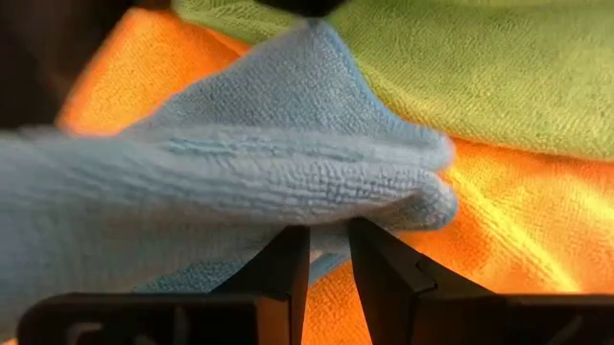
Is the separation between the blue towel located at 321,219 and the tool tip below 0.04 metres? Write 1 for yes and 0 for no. 1
